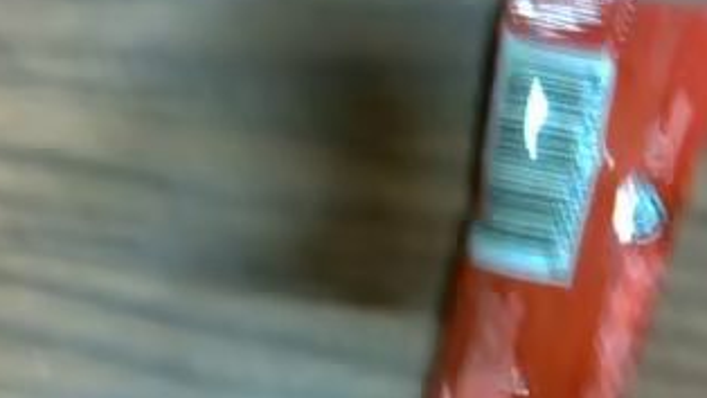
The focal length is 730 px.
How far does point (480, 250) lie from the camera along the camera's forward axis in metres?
0.12

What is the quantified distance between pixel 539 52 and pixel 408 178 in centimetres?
2.7

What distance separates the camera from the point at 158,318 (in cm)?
12.1

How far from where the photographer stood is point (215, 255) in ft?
0.39

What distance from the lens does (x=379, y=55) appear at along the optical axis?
112 mm

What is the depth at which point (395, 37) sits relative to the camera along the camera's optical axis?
112 millimetres

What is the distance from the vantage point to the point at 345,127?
0.376 ft

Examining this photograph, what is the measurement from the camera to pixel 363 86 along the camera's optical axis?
0.11 meters

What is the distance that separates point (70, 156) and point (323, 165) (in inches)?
1.61

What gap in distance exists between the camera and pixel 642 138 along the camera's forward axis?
0.11 m

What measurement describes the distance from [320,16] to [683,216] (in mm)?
64

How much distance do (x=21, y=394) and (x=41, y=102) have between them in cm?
5.1

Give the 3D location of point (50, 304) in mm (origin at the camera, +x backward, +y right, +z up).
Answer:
(-121, -51, -18)

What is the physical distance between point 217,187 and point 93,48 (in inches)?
1.15

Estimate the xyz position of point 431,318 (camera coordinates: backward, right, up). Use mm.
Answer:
(-121, 12, -19)

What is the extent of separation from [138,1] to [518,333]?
8.0cm

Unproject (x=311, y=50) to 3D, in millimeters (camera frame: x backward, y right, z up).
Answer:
(-112, -7, 23)

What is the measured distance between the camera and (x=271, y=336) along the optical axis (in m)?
0.12
